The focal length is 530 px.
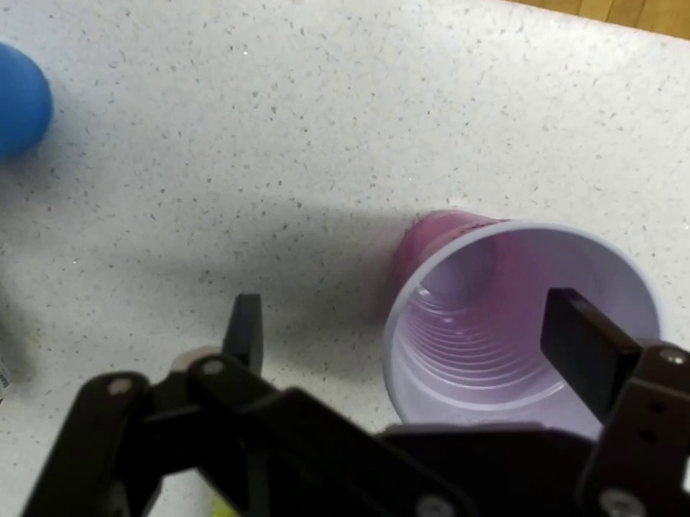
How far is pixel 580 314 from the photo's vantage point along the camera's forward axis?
0.467ft

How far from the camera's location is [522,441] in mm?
95

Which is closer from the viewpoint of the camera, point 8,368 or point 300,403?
point 300,403

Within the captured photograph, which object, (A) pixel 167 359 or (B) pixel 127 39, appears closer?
(B) pixel 127 39

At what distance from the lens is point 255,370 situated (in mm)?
135

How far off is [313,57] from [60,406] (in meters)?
0.25

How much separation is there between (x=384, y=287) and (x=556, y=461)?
0.699 ft

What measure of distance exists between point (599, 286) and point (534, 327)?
0.05 metres

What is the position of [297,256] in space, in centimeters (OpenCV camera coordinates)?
(-2.7, -0.1, 29.6)

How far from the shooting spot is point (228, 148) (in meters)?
0.28

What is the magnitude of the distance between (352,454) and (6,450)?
332 mm

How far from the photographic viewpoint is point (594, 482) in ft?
0.25

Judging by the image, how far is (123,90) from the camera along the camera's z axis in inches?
10.72

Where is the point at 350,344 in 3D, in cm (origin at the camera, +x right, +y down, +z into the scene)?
(0.3, 5.0, 30.9)

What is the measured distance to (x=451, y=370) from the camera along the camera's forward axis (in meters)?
0.24

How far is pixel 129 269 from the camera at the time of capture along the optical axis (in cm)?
29.4

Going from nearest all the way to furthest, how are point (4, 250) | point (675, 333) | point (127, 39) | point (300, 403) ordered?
point (300, 403), point (127, 39), point (4, 250), point (675, 333)

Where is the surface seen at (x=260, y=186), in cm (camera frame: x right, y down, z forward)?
(-4.7, -4.0, 28.7)

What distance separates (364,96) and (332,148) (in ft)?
0.10

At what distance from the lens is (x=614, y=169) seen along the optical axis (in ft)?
0.96

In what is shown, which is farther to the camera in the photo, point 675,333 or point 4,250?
point 675,333

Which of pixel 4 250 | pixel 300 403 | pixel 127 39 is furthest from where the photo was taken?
pixel 4 250

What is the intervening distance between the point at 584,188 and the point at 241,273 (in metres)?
0.19
